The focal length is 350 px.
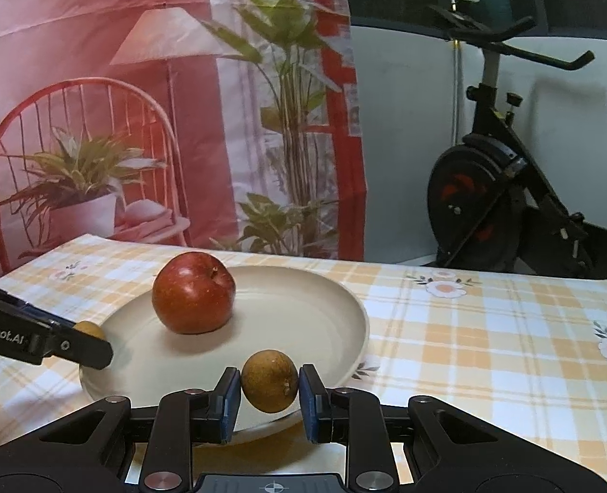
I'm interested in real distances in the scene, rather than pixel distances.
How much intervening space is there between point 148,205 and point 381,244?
1.00m

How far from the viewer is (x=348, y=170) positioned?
95.4 cm

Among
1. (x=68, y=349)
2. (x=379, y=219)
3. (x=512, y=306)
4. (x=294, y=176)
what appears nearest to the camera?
(x=68, y=349)

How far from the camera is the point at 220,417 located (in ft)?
0.28

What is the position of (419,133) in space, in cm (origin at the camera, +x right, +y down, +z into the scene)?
(48.0, -47.3, 138.5)

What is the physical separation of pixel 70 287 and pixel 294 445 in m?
0.36

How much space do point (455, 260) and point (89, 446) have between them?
1400 mm

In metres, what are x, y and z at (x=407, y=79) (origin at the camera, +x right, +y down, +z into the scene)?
(0.426, -0.679, 1.302)

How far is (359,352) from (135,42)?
28.16 inches

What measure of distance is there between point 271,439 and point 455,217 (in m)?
1.25

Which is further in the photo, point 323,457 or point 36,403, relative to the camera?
point 36,403

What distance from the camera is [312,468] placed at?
0.15 metres

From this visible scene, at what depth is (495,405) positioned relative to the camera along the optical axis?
0.570 feet

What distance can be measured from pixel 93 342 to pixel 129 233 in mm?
576

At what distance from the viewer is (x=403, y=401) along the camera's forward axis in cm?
18.9

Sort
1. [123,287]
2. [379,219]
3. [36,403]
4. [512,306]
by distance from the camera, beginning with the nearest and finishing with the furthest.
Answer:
1. [36,403]
2. [512,306]
3. [123,287]
4. [379,219]

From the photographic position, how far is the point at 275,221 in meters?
0.88

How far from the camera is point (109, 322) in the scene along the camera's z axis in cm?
24.8

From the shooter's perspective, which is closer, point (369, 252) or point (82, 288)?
point (82, 288)

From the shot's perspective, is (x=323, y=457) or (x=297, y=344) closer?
(x=323, y=457)

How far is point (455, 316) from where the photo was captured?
27.0 centimetres

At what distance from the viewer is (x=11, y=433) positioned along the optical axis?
15.8 centimetres

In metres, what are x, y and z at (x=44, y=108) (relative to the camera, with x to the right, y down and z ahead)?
(-0.481, -0.286, 0.520)
